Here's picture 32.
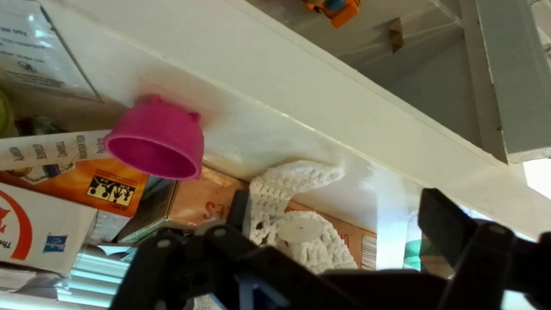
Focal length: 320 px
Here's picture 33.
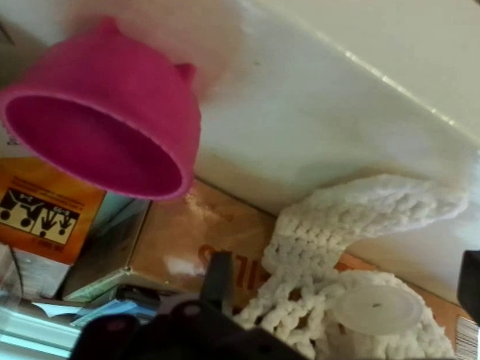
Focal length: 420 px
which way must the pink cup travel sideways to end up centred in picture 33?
right
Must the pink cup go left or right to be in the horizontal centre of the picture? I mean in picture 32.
right
